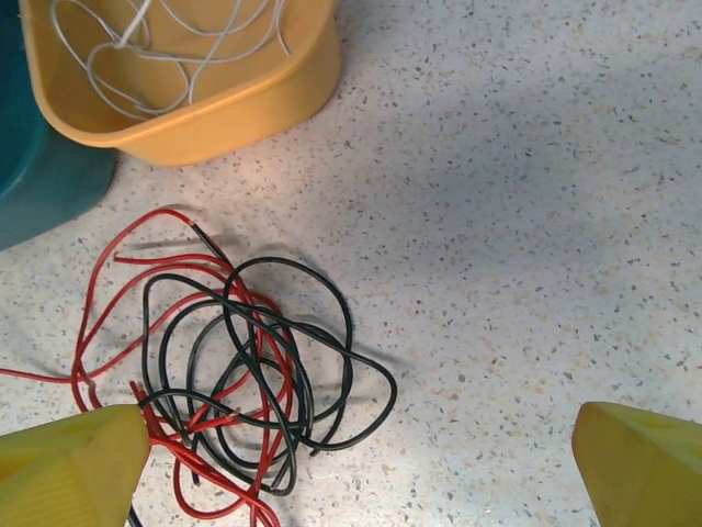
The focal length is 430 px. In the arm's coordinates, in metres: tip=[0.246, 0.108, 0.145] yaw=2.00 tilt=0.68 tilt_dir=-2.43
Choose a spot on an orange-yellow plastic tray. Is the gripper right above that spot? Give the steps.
Orange-yellow plastic tray: at (252, 98)
Where the gripper would land: (416, 382)
Gap right in the picture ≈ -0.066 m
Gap up in the picture ≈ 0.134 m
Picture right, in the arm's axes = (cos(yaw), sin(yaw)) = (cos(2.00), sin(2.00)) = (-0.416, 0.909)
Picture up, in the arm's axes = (-sin(yaw), cos(yaw)) = (-0.909, -0.416)
Move = gap right × picture right + gap up × picture up = -0.066 × (-0.416, 0.909) + 0.134 × (-0.909, -0.416) = (-0.094, -0.116) m
Goal = tip + move = (0.246, 0.108) + (-0.094, -0.116) = (0.152, -0.008) m
Distance to move = √((-0.094)² + (-0.116)²) = 0.149 m
Lined up (within 0.02 m)? 0.149 ≥ 0.02, so no
